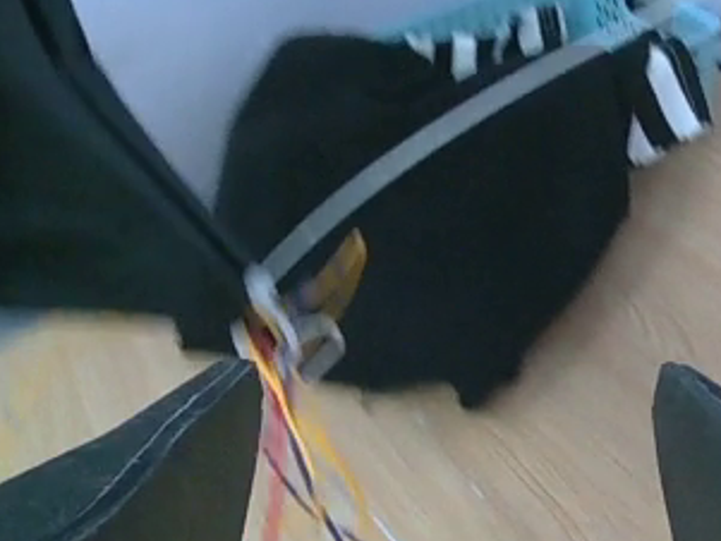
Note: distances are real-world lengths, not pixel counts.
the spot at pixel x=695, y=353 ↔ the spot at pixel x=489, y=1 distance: 409 mm
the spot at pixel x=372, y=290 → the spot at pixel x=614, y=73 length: 223 mm
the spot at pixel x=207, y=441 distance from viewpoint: 120 mm
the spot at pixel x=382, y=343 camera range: 591 mm
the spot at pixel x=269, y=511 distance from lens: 542 mm
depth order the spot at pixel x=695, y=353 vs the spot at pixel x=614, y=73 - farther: the spot at pixel x=614, y=73
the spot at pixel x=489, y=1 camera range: 815 mm
